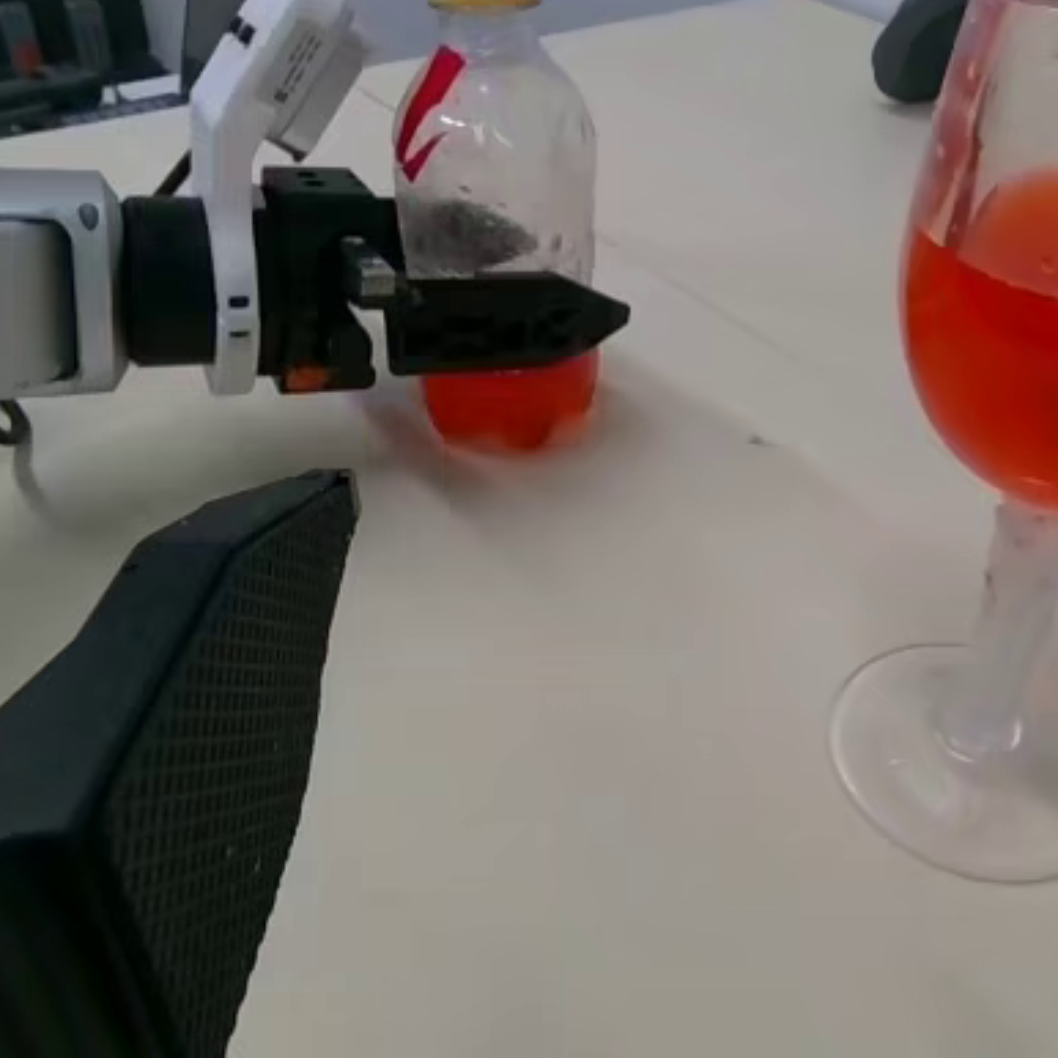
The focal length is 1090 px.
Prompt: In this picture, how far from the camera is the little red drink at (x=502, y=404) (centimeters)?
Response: 35.6 centimeters

